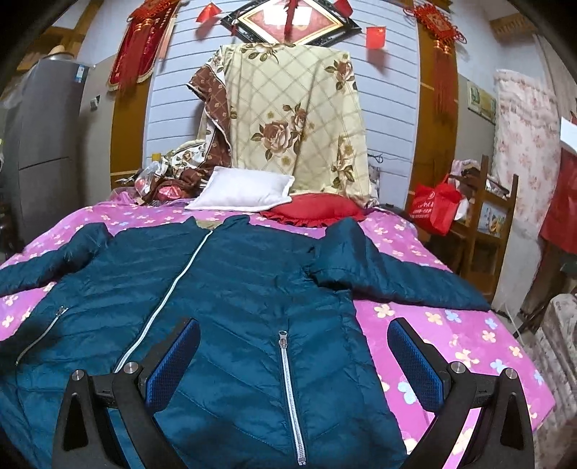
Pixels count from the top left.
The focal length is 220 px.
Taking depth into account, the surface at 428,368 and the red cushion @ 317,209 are 76.9 cm apart.
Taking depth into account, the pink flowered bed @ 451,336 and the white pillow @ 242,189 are 85.6 cm apart.
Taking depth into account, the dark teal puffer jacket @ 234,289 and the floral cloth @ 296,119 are 99.9 cm apart.
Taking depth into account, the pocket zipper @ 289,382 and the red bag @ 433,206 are 118.7 cm apart.
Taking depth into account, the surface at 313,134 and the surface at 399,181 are 62.3 cm apart.
